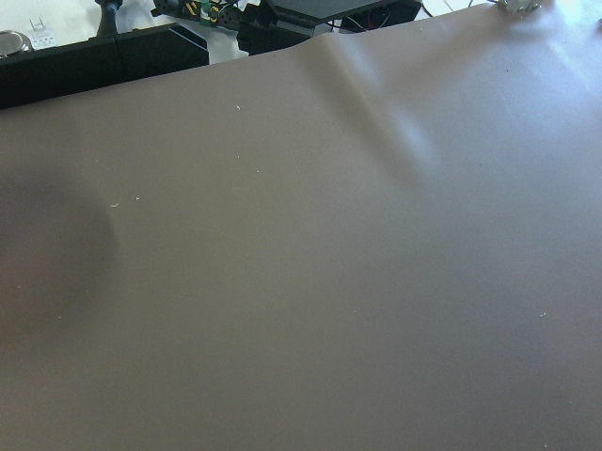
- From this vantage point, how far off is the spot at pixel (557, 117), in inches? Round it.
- The spot at pixel (557, 117) is at a depth of 24 inches.
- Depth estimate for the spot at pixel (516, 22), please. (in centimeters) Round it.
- The distance from the camera to the spot at pixel (516, 22) is 70 centimeters.
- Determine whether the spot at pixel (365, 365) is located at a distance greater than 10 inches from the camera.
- Yes
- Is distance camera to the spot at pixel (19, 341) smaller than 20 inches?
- Yes
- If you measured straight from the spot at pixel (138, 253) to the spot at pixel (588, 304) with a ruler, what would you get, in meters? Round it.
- The straight-line distance between the spot at pixel (138, 253) and the spot at pixel (588, 304) is 0.49 meters.
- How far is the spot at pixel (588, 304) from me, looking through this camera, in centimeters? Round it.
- From where the picture was taken, the spot at pixel (588, 304) is about 49 centimeters away.
